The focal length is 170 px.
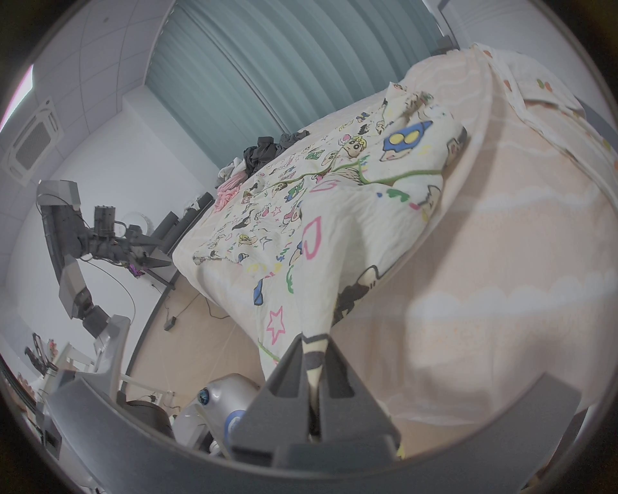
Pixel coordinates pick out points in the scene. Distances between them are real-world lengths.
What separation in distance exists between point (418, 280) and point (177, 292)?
2.680 m

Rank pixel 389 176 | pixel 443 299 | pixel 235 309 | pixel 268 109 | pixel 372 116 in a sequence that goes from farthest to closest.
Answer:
pixel 268 109 > pixel 372 116 > pixel 235 309 > pixel 389 176 > pixel 443 299

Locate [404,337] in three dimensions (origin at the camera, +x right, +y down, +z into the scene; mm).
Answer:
(51, 47, 74)

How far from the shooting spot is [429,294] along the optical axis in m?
0.079

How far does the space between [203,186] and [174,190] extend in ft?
1.572

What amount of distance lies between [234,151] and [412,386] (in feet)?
9.093

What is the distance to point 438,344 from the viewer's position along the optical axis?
0.063 metres

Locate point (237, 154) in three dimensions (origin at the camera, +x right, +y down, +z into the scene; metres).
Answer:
(-1.057, -1.370, 2.151)

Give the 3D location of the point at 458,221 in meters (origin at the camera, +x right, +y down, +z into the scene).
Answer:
(0.104, -0.018, 0.091)

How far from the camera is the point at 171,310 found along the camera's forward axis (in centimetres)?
161.2

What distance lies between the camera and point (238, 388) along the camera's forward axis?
0.286 meters

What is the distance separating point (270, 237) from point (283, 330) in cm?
13.1

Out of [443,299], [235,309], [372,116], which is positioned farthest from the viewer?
[372,116]

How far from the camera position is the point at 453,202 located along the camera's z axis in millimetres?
99

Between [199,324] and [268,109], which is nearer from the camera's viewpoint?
[199,324]

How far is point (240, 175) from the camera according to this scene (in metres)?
0.861

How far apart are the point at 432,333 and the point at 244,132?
247.4cm

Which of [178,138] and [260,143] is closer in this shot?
[260,143]

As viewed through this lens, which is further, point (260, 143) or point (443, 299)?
point (260, 143)

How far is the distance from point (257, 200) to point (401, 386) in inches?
16.88

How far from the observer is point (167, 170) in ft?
6.417

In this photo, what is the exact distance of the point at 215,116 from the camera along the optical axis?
1683 millimetres

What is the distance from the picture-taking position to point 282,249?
0.604 feet
